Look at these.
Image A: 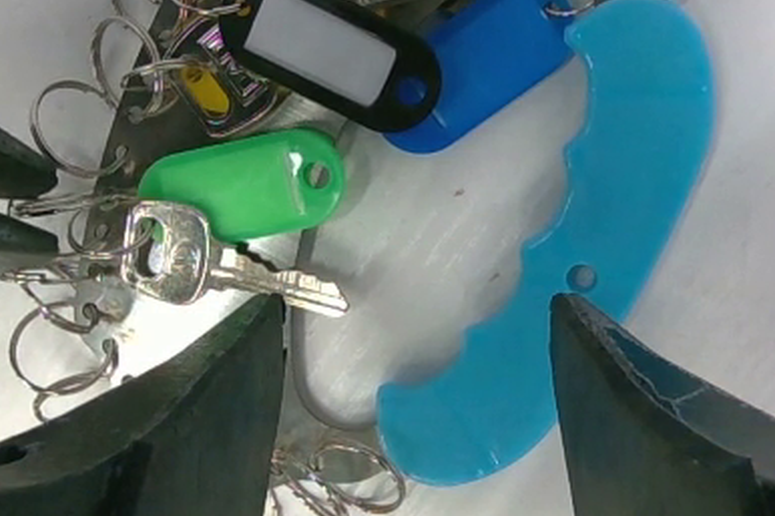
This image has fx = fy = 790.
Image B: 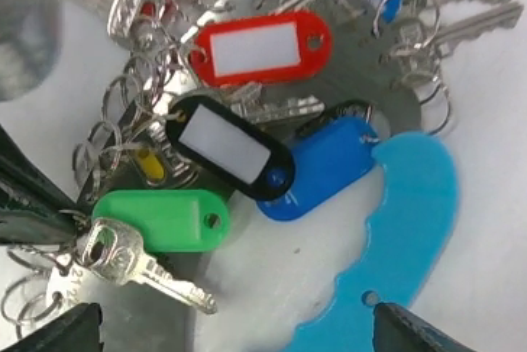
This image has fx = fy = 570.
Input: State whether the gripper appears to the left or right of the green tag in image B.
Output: right
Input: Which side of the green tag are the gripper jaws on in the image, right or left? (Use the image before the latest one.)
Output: right
